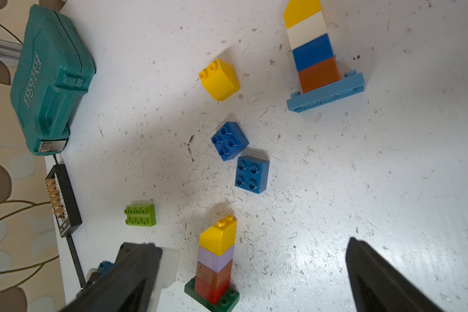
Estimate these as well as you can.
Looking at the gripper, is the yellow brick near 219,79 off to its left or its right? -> Measured against the claw, the yellow brick near 219,79 lies left.
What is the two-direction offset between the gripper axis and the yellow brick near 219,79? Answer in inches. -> Aligning the claw with the yellow brick near 219,79 in the tool frame takes 1.3 in to the left and 1.6 in up.
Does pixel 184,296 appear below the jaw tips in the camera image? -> Yes.
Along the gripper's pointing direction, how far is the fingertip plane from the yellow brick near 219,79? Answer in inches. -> Along the gripper's pointing direction, the yellow brick near 219,79 lies ahead of the fingertips by 6.9 in.
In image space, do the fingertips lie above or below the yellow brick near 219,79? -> The fingertips appear below the yellow brick near 219,79 in the image.
